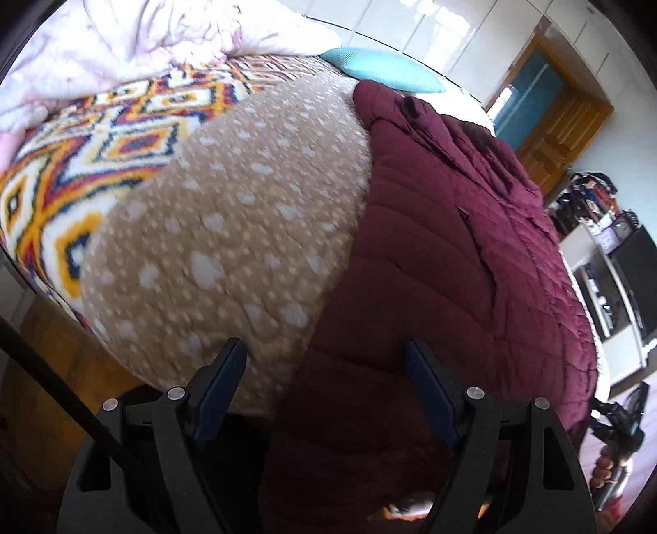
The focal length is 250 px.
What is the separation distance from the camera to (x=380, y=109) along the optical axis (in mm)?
290

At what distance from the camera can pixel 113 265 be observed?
0.100 m

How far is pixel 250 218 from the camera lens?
140 millimetres

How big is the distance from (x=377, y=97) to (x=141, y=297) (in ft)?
1.282

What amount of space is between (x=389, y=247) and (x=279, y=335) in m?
0.080

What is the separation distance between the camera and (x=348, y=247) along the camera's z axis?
15.8cm

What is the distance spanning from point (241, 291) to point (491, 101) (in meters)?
3.270

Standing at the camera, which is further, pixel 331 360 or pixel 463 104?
pixel 463 104

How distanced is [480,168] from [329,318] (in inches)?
15.01

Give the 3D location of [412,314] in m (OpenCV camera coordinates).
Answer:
(0.047, 0.022, 0.130)

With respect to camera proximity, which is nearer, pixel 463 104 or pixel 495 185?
pixel 495 185

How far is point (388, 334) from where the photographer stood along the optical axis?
0.406ft

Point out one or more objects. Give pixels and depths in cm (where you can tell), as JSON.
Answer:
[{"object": "maroon quilted coat", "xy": [451, 246], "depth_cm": 16.4}, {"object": "patterned blanket", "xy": [82, 143]}, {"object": "pale pink quilt", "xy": [102, 41]}, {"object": "tan spotted blanket", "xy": [230, 230], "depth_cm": 13.2}, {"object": "teal pillow", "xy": [385, 69], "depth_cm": 65.2}]

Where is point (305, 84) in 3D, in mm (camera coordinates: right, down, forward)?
(-40, -367, 385)

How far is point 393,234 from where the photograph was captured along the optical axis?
0.150m

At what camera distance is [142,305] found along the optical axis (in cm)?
10.5

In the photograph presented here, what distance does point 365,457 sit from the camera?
0.098 metres
